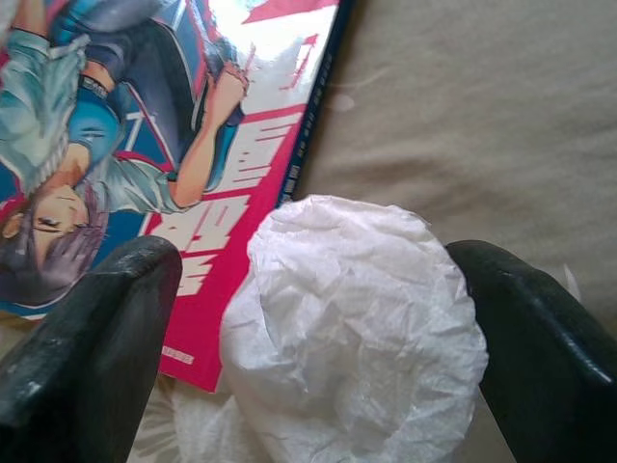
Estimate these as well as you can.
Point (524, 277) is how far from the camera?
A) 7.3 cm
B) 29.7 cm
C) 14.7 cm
A) 7.3 cm
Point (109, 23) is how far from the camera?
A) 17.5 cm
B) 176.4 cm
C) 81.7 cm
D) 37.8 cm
A) 17.5 cm
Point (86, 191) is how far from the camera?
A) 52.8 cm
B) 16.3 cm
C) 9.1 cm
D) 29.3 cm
B) 16.3 cm
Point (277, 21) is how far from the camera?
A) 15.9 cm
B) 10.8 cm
A) 15.9 cm
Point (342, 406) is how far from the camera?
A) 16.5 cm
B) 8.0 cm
B) 8.0 cm
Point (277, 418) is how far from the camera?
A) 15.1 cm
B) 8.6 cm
B) 8.6 cm
